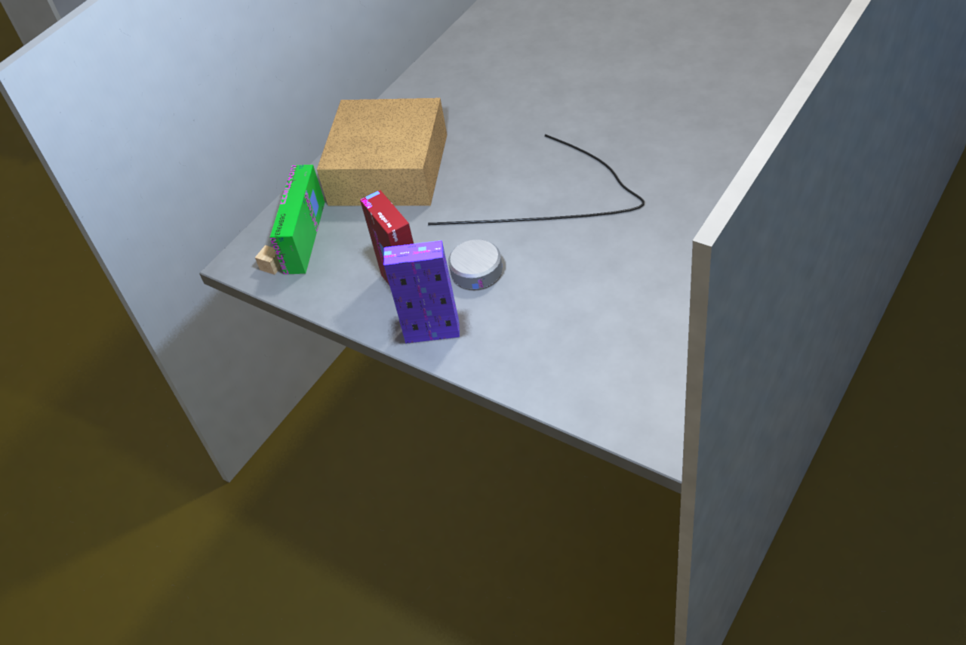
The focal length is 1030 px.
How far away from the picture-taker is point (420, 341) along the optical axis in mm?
1588

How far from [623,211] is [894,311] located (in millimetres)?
1209

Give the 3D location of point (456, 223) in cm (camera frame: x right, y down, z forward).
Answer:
(-4.6, -16.9, 175.1)

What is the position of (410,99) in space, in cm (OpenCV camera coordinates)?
(-13.0, -40.2, 185.8)

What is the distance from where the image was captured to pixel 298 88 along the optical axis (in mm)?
2235

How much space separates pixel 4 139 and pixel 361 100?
7.320 ft

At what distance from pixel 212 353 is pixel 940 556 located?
1625 millimetres

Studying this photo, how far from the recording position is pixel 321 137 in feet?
7.747

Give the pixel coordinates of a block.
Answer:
(268, 260)

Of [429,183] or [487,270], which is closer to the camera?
[487,270]

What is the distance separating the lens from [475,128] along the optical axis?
6.295 feet

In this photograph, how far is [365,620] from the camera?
2.230 meters

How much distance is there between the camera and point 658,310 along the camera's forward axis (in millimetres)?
1575

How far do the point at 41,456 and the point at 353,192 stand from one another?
135.9 centimetres

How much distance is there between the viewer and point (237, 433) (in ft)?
8.101

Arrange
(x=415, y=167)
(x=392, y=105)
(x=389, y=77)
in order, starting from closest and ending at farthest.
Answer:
(x=415, y=167) < (x=392, y=105) < (x=389, y=77)

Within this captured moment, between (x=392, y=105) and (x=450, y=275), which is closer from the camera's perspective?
(x=450, y=275)

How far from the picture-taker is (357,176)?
1761 millimetres
